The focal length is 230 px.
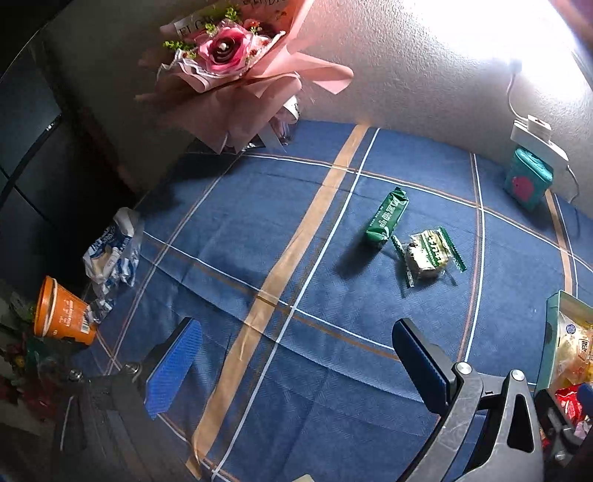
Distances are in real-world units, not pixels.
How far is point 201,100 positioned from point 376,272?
31.8cm

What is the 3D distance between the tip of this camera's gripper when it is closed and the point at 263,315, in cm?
12.3

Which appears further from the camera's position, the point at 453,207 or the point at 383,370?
the point at 453,207

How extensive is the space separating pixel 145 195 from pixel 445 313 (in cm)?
59.9

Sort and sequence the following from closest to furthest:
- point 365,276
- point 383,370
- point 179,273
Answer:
point 383,370 < point 365,276 < point 179,273

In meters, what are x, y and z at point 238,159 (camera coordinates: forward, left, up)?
(0.407, 0.110, 0.185)

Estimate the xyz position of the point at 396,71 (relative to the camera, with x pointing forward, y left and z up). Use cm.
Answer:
(26.4, -17.1, 31.3)

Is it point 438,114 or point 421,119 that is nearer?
point 438,114

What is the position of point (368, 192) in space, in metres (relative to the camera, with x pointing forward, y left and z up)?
(0.302, -0.103, 0.087)

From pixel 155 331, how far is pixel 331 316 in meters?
0.235

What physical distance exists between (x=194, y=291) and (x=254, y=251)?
0.321ft

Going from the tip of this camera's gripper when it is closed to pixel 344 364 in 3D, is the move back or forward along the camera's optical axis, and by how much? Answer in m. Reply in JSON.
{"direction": "forward", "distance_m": 0.071}

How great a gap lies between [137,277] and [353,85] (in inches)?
20.22

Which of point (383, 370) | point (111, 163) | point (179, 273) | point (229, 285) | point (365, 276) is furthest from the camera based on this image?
point (111, 163)

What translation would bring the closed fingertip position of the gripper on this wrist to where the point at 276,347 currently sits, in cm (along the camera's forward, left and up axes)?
(9.3, 2.0, -6.2)

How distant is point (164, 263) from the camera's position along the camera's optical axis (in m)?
0.314

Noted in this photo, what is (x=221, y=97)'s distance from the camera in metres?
0.252

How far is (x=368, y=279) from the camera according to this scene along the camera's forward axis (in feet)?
0.790

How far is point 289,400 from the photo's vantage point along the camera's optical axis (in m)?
0.193

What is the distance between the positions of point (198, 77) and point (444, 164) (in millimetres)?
389

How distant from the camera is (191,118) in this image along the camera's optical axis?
24.4cm

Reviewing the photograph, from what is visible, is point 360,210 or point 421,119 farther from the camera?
point 421,119

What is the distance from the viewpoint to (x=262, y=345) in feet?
0.745

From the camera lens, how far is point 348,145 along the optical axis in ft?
1.195

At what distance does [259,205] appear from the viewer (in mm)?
329

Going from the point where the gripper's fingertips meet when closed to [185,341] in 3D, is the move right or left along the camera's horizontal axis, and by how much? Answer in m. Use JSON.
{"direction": "left", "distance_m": 0.050}

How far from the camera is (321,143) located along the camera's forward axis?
38.3 centimetres
